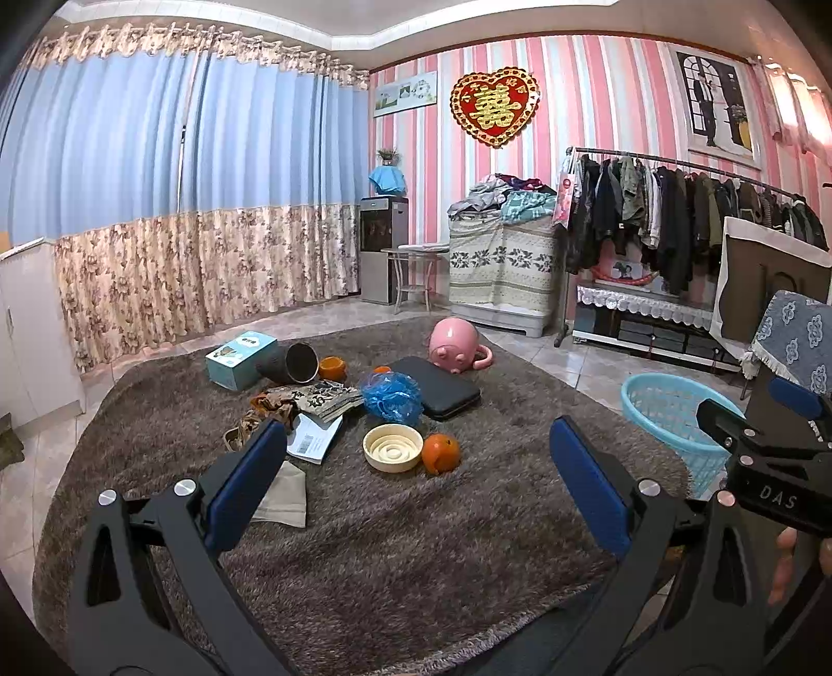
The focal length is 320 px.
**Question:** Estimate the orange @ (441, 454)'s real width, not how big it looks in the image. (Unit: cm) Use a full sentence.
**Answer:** Measured across, the orange @ (441, 454) comes to 3.7 cm.

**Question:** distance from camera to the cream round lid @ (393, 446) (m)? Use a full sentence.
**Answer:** Seen from the camera, the cream round lid @ (393, 446) lies at a depth of 0.319 m.

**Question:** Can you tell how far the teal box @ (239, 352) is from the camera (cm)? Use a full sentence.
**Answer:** The depth of the teal box @ (239, 352) is 44.0 cm.

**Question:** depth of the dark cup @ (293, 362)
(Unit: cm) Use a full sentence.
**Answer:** From the lens, the dark cup @ (293, 362) is about 40.5 cm away.

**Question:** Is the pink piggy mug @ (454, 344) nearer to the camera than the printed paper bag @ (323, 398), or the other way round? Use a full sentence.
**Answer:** Comparing the printed paper bag @ (323, 398) and the pink piggy mug @ (454, 344), the smaller distance from the camera belongs to the printed paper bag.

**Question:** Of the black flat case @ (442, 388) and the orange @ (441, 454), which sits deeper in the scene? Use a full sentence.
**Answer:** Of the black flat case @ (442, 388) and the orange @ (441, 454), the one with the larger depth is the black flat case.

